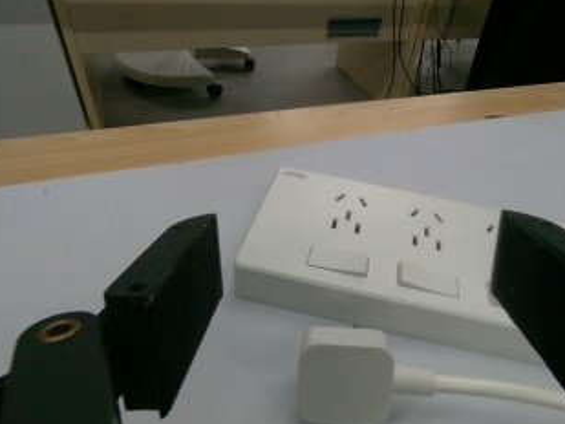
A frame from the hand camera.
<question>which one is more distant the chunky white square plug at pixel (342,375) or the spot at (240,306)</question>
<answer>spot at (240,306)</answer>
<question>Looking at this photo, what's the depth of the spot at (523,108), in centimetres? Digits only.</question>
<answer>44.6</answer>
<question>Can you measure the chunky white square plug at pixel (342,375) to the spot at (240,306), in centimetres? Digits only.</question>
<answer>7.1</answer>
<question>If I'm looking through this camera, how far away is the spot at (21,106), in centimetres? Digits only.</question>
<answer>119.5</answer>
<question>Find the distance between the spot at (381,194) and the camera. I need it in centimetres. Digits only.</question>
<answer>23.5</answer>
